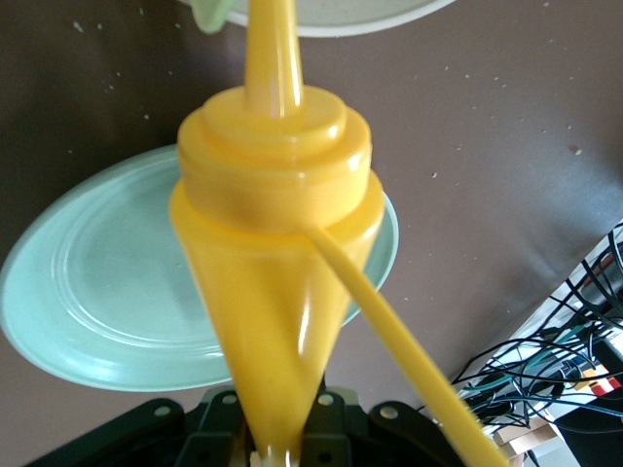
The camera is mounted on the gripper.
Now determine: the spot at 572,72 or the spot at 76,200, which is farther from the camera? The spot at 572,72
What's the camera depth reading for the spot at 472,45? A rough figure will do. 18 cm
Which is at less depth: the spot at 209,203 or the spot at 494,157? The spot at 209,203
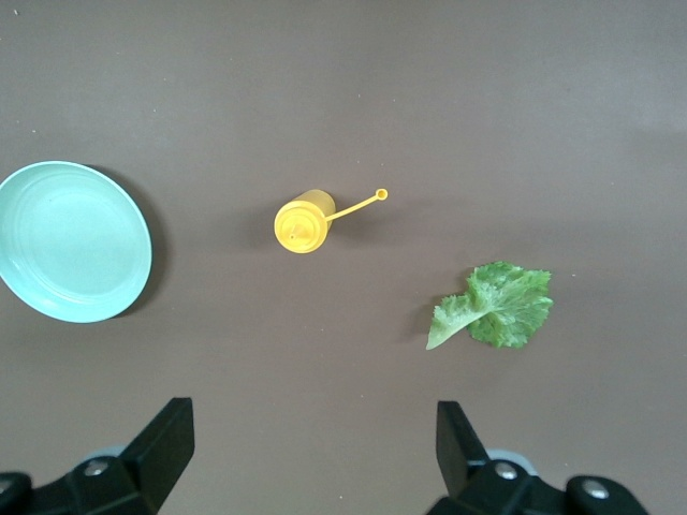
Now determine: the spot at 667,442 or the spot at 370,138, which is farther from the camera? The spot at 667,442
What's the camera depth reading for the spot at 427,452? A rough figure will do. 58 cm
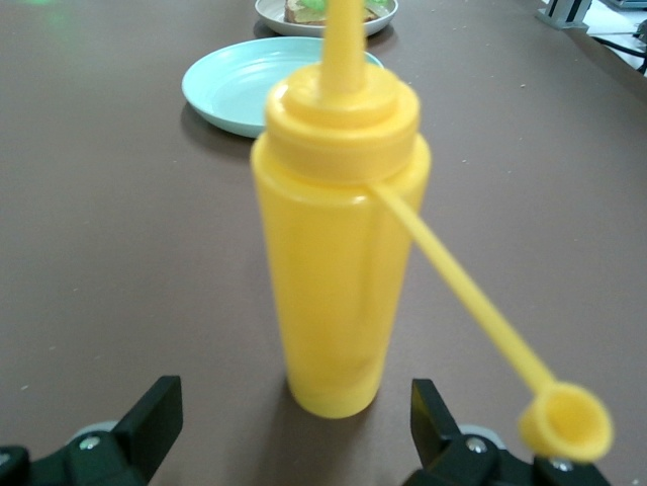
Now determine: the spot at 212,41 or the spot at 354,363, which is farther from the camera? The spot at 212,41
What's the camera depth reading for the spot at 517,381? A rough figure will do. 20 cm
